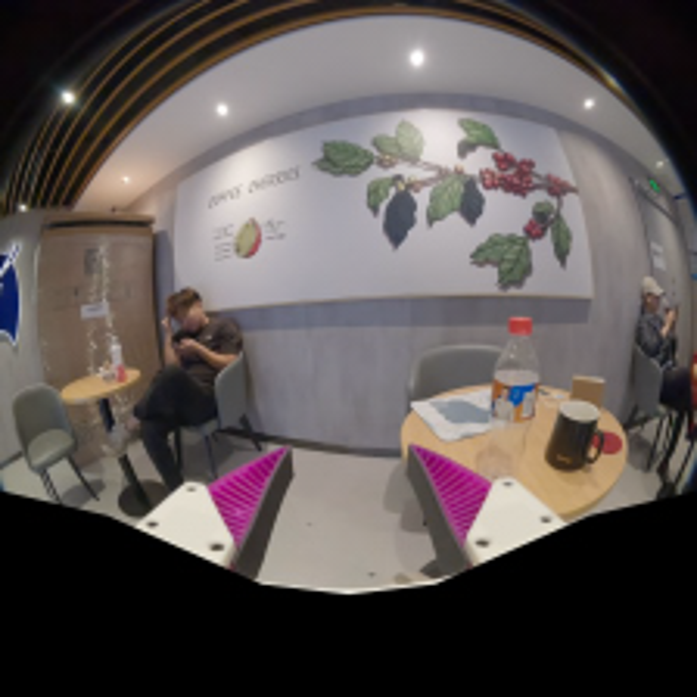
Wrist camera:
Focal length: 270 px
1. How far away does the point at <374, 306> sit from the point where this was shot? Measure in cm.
153.8
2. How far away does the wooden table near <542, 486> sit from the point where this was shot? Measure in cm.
29.4
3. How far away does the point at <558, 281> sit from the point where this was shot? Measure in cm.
119.0
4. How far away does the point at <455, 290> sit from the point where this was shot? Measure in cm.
137.4
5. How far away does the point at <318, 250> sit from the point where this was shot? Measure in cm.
151.5
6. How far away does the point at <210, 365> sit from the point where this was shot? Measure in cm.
152.1
